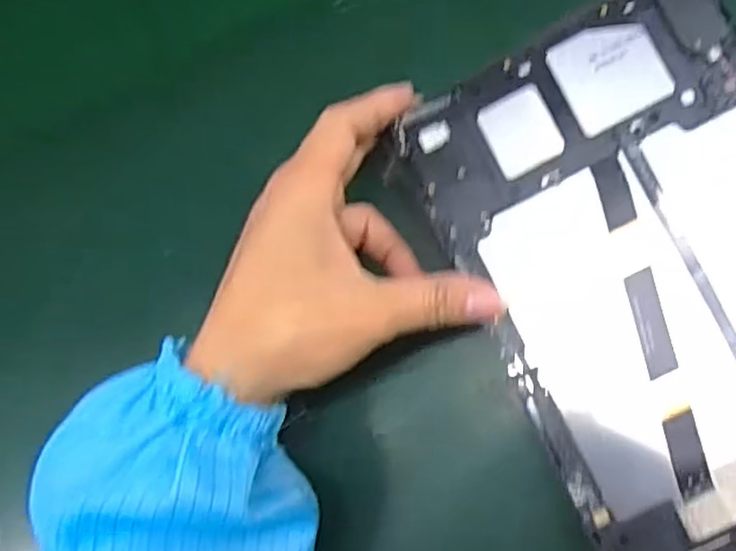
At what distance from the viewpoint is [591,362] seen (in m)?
0.256

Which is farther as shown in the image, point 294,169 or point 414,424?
point 414,424

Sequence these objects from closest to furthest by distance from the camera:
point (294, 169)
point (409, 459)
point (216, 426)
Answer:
point (216, 426)
point (294, 169)
point (409, 459)

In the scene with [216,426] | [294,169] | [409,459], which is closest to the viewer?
[216,426]

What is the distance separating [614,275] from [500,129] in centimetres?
7.9

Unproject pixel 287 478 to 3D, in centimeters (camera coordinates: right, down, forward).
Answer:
(-3.1, 8.2, 26.7)

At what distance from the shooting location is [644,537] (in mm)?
235

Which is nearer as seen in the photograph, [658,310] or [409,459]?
[658,310]

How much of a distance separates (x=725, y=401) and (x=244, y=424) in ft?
0.609

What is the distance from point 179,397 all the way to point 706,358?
20.0 cm

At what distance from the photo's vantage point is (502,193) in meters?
0.279

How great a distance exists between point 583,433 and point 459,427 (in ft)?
0.212

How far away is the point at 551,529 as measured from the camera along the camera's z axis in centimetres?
27.3

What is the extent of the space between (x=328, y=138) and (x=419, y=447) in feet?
0.456

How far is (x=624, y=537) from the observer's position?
0.778ft

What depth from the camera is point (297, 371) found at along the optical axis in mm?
246

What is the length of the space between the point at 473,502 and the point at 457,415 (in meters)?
0.041

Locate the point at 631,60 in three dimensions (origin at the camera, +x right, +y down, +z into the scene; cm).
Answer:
(11.1, -8.9, 27.5)

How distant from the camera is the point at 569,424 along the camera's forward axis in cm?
25.3

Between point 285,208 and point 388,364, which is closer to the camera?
point 285,208

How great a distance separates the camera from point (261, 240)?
0.857 feet

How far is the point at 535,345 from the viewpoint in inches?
10.43

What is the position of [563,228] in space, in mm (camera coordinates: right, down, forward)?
(83, -20, 272)
